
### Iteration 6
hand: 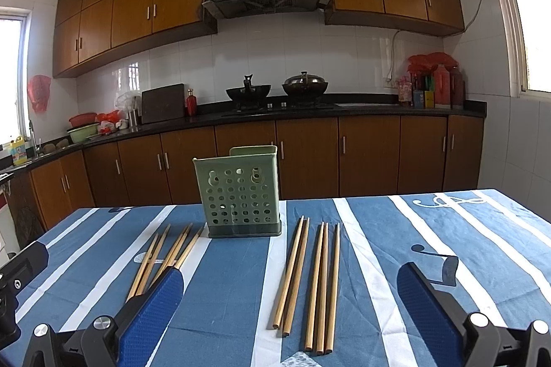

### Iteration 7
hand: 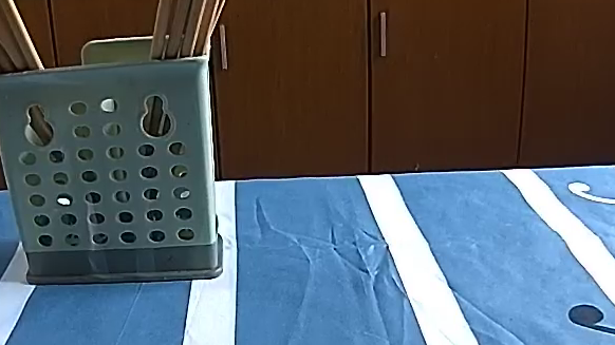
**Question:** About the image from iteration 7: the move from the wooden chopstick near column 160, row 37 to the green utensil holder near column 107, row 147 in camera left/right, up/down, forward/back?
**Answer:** Left by 3.4 cm, down by 5.8 cm and forward by 2.9 cm.

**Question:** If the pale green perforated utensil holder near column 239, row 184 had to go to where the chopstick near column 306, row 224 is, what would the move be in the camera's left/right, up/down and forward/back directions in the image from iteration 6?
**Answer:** Right by 10.9 cm, down by 6.9 cm and forward by 6.0 cm.

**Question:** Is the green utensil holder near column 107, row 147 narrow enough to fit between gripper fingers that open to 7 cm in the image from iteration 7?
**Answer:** No.

